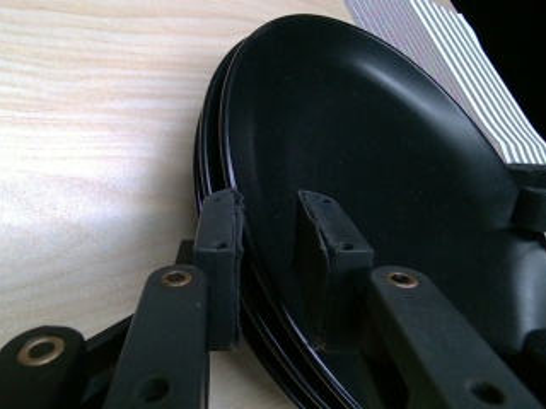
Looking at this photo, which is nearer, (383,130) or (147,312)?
(147,312)

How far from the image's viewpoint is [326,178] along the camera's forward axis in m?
0.19

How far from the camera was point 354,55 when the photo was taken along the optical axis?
0.736ft

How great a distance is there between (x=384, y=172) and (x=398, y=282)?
0.15 m

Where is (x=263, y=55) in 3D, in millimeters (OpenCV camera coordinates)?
(-5, -69, 171)

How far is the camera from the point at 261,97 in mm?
169

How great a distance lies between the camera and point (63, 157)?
13.7 centimetres

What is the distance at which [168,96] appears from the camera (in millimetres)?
180

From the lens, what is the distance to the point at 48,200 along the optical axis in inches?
5.02

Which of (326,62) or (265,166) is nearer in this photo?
(265,166)

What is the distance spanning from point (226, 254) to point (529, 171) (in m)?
0.25

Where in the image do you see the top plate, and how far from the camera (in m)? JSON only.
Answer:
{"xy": [371, 145], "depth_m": 0.220}

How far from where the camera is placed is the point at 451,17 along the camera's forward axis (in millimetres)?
533

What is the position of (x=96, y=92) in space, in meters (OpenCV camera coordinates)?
(-0.079, -0.050, 0.158)

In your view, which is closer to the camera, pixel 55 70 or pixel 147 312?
pixel 147 312

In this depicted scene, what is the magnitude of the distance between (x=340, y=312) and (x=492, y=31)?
64.2 centimetres

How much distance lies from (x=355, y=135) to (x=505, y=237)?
0.11 metres

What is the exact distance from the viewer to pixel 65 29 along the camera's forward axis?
0.16m
